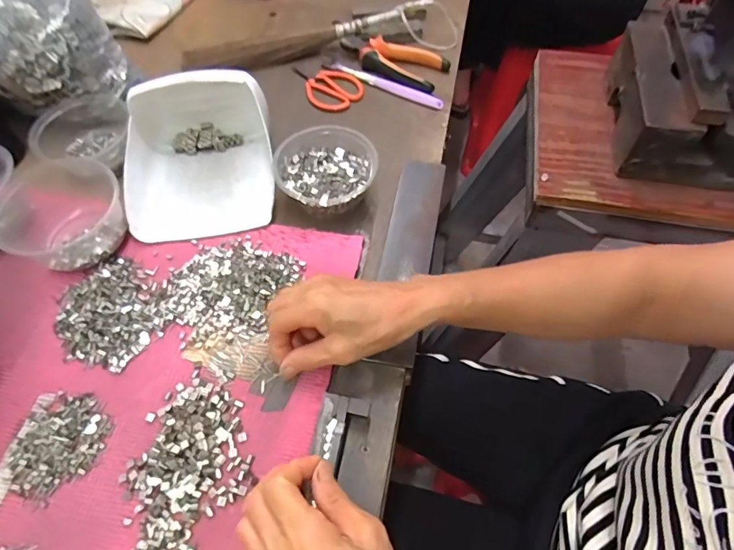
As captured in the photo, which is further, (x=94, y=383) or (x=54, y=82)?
(x=54, y=82)

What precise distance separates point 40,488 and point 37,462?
20 mm

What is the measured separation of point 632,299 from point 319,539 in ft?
0.925

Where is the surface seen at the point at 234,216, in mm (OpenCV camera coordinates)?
(-141, -62, 487)

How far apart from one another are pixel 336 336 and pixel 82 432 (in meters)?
0.224

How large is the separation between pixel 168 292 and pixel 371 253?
202mm

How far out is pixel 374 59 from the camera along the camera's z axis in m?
0.613

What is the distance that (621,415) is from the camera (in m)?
0.511

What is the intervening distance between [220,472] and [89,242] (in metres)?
0.261

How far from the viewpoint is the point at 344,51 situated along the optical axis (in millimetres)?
635

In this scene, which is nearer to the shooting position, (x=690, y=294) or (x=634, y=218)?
(x=690, y=294)

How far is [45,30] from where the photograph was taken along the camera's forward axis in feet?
1.586

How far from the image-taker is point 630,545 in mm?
312

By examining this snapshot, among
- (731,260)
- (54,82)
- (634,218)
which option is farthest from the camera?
(634,218)

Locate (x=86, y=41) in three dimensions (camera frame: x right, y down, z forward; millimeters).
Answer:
(-316, -263, 518)

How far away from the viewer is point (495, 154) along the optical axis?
84.5 centimetres

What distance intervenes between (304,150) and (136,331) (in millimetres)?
248

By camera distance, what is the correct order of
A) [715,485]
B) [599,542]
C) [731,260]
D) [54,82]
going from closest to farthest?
1. [715,485]
2. [731,260]
3. [599,542]
4. [54,82]

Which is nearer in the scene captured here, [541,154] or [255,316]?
[255,316]

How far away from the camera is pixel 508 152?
0.820 metres

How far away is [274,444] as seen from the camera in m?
0.369

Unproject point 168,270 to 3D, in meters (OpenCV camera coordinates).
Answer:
(-0.195, -0.005, 0.453)

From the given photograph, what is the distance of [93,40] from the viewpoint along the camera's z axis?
526mm
